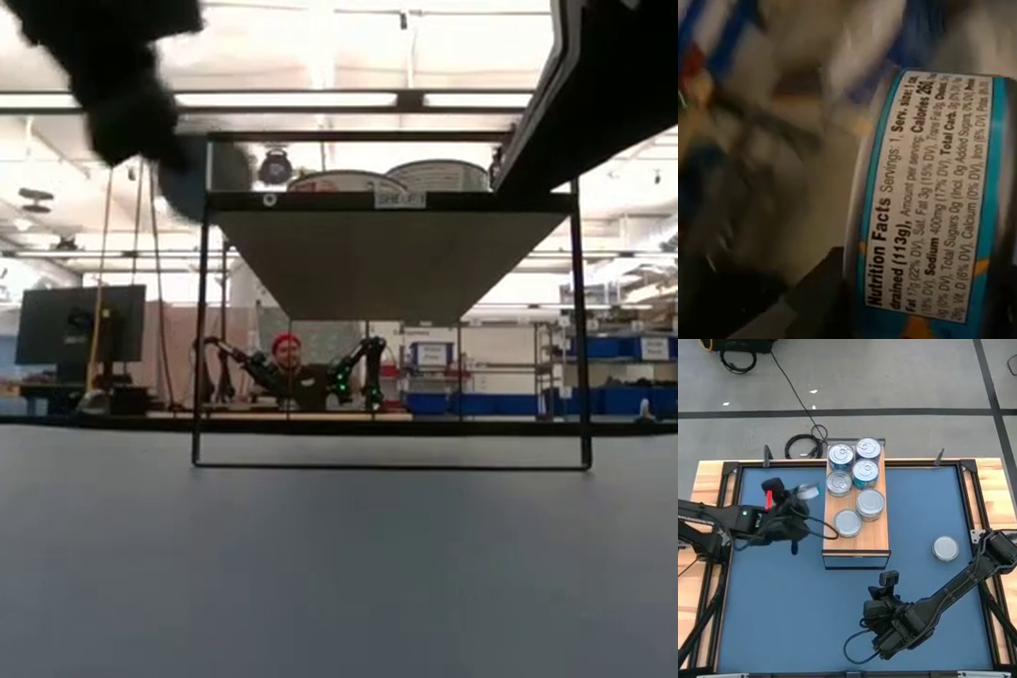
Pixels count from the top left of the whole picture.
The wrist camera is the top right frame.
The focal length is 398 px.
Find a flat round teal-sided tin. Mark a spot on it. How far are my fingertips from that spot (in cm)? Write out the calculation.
Where the fingertips would meet: at (921, 272), depth ~ 11.0 cm
Flat round teal-sided tin: at (937, 212), depth ~ 7.7 cm
Forward = object depth - fingertip depth = 7.7 - 11.0 = -3.3 cm
Right of the fingertips ~ 0.0 cm
Down from the fingertips ~ -1.7 cm
Straight-line distance = sqrt(forward**2 + right**2 + down**2) = sqrt((-3.3)**2 + 0.0**2 + (-1.7)**2) = 3.7 cm
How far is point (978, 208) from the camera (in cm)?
7.6
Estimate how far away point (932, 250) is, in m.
0.08
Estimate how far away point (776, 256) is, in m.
2.61
